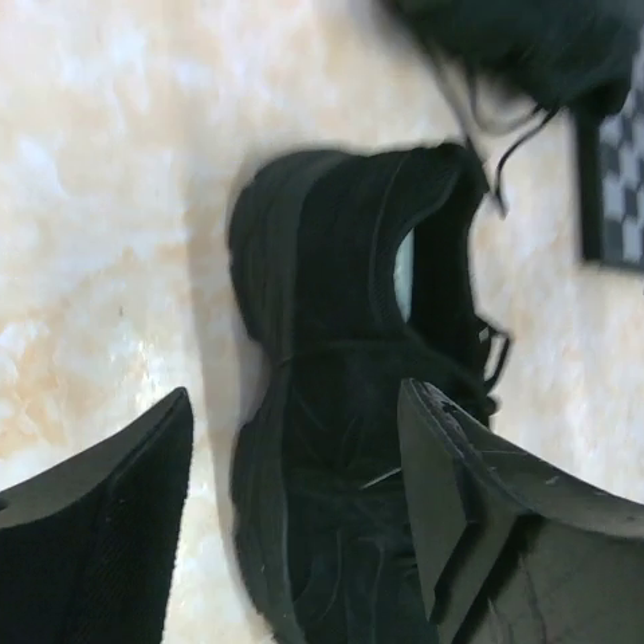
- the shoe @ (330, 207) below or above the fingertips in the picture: above
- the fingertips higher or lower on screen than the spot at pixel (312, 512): higher
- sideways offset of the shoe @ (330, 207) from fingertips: right 0.01 m
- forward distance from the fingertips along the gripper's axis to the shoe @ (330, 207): 0.12 m
